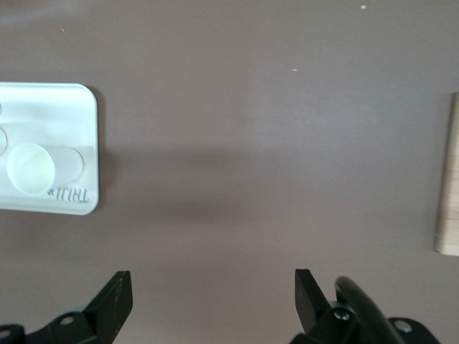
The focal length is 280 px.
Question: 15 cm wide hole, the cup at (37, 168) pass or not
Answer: yes

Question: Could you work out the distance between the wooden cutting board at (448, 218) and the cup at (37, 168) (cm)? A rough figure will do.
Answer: 63

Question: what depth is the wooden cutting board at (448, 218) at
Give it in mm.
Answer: 403

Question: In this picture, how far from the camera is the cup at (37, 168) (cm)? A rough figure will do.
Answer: 43

